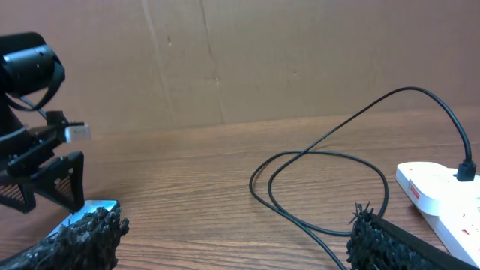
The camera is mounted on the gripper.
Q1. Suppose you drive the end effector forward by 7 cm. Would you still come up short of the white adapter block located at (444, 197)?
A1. Yes

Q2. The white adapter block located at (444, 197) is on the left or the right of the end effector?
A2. right

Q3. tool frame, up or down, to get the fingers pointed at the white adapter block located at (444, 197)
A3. Down

